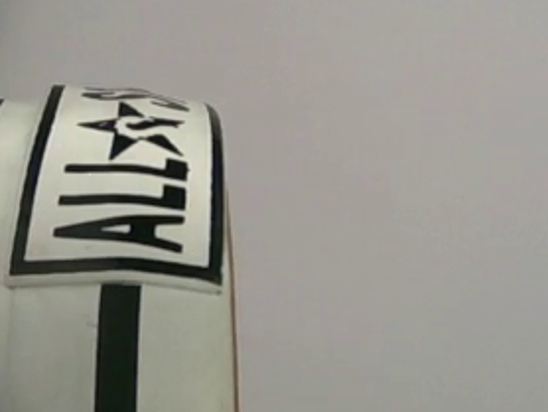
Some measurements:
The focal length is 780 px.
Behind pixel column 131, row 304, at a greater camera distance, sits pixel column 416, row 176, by 44.7 cm.
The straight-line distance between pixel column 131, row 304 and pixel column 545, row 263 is 49.4 cm.
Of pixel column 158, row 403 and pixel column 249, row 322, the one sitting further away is pixel column 249, row 322.
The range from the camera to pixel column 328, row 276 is 52.8 cm.
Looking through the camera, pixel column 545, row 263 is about 52.6 cm away.
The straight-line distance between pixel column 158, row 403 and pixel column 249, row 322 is 47.1 cm.
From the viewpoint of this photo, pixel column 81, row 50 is 49.8 cm away.
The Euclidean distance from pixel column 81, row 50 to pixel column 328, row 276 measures 22.2 cm.
